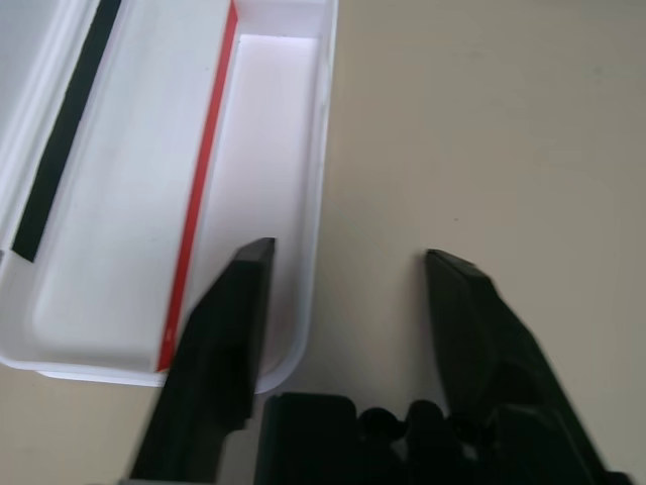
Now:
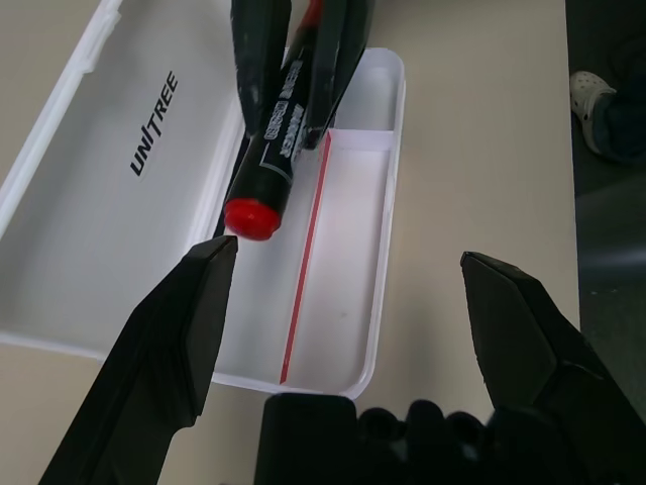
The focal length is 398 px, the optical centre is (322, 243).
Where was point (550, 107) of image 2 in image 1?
out of view
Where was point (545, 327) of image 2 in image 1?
on the gripper
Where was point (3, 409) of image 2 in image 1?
out of view
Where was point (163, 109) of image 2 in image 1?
out of view
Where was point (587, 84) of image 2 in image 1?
out of view
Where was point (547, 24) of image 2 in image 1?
out of view
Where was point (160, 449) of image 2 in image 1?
on the gripper
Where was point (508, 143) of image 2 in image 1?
out of view
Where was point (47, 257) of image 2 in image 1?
out of view
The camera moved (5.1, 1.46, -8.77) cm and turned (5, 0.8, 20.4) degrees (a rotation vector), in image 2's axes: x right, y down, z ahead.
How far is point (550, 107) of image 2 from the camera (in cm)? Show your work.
In image 1: out of view, so can't triangulate
Depth ≈ 22.1 cm
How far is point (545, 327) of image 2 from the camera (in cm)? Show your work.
In image 1: it moves with the camera, so can't triangulate
Depth ≈ 8.2 cm
